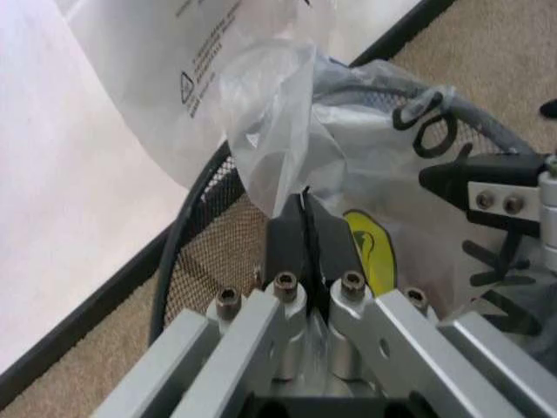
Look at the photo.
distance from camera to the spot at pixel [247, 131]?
Looking through the camera, the spot at pixel [247, 131] is about 17.0 centimeters away.
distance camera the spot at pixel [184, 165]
The depth of the spot at pixel [184, 165] is 21.9 centimeters.
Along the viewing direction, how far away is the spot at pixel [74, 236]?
The camera is separated from the spot at pixel [74, 236] by 36.8 centimeters.
